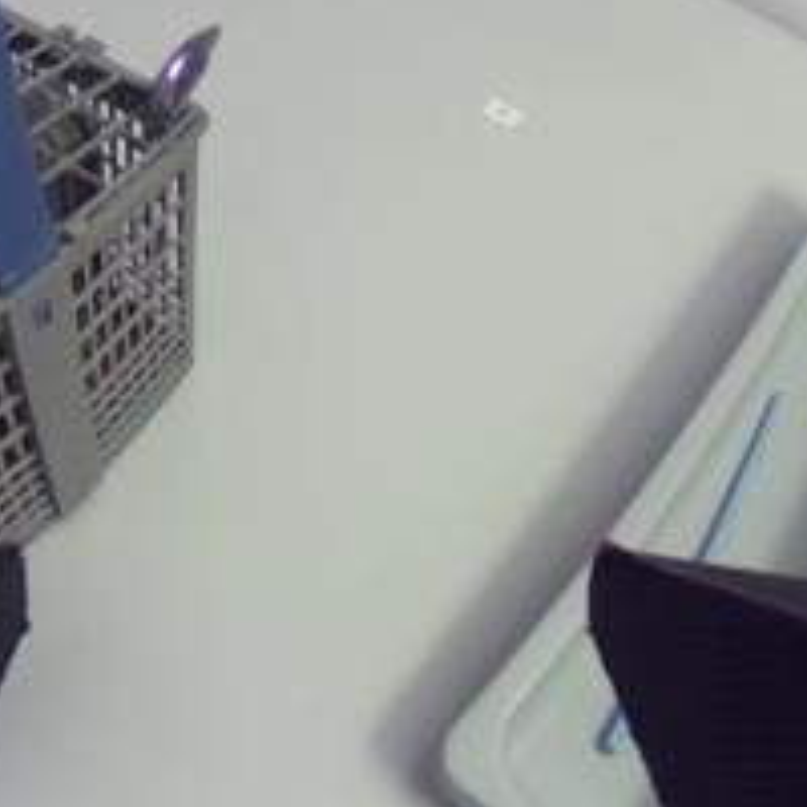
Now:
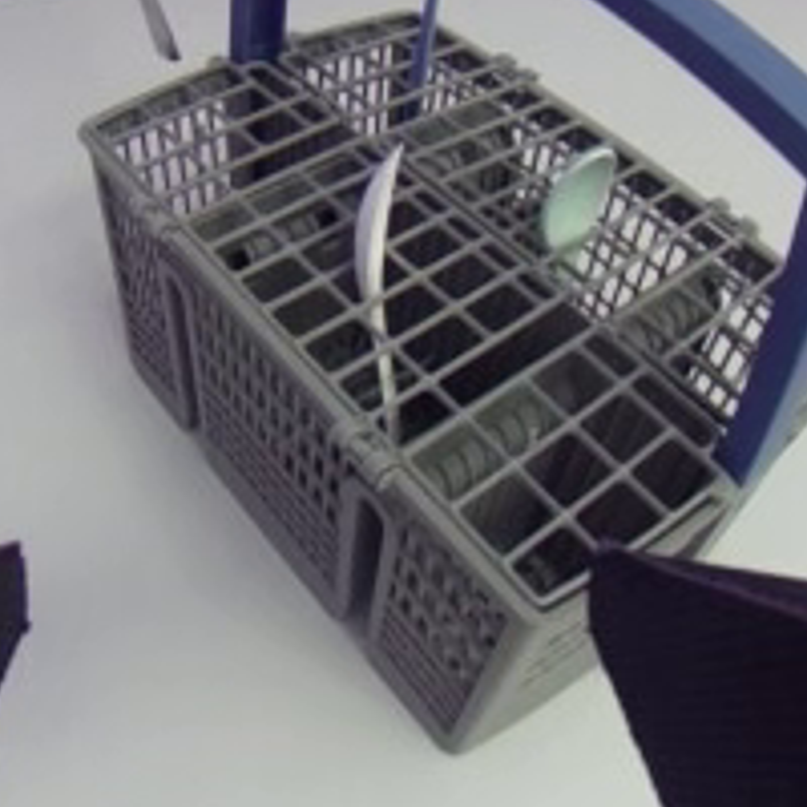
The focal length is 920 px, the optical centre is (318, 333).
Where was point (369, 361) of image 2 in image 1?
out of view
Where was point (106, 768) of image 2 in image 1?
out of view
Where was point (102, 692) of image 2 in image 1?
out of view
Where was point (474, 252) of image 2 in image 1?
out of view
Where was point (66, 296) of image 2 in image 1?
out of view
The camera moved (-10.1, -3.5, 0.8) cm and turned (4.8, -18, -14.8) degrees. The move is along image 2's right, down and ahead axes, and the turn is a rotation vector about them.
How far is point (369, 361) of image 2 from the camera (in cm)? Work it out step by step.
Match in image 1: out of view, so can't triangulate
Estimated depth ≈ 23.2 cm
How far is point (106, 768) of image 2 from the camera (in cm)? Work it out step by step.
Match in image 1: out of view, so can't triangulate
Estimated depth ≈ 26.6 cm
